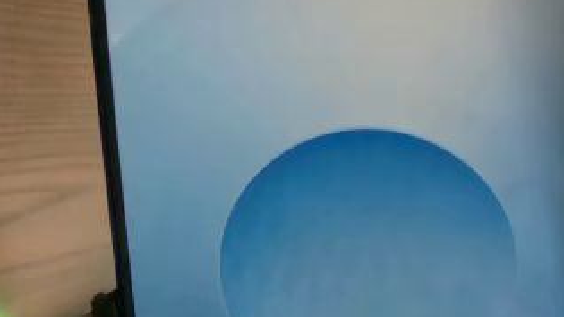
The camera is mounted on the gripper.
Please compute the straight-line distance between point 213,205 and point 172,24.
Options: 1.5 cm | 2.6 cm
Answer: 2.6 cm
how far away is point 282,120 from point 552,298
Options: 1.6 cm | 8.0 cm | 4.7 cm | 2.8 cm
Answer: 4.7 cm
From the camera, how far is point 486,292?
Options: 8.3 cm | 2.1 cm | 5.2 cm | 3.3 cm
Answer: 8.3 cm
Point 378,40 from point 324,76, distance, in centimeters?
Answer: 0.9 cm
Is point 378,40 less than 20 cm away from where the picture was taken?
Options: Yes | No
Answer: Yes
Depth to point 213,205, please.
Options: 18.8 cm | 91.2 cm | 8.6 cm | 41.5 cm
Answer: 8.6 cm
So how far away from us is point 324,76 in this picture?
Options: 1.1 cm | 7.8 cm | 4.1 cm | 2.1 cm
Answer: 7.8 cm
